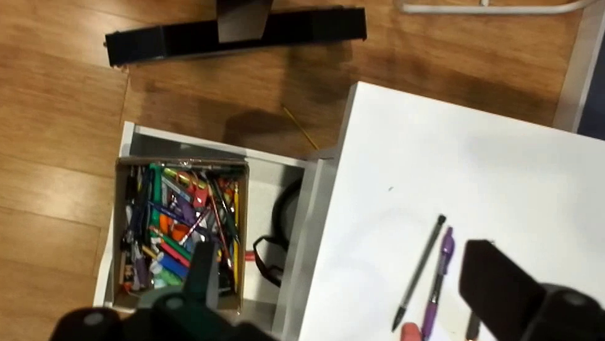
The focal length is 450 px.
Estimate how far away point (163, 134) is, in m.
0.76
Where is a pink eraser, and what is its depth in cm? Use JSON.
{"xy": [410, 339], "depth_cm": 52.3}
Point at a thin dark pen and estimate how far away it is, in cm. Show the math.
Location: (418, 272)
Edges: (392, 331), (443, 214)
Apparent span = √((443 − 392)² + (331 − 214)²) = 128 px
Real span ≈ 14.7 cm
Depth = focal length × real span / apparent span = 450 × 14.7 / 128 = 51.7 cm
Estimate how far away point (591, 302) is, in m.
0.12
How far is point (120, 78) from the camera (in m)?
1.21
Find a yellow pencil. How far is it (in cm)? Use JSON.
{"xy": [236, 233], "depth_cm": 74.5}
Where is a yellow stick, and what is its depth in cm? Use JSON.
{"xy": [300, 127], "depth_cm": 124.1}
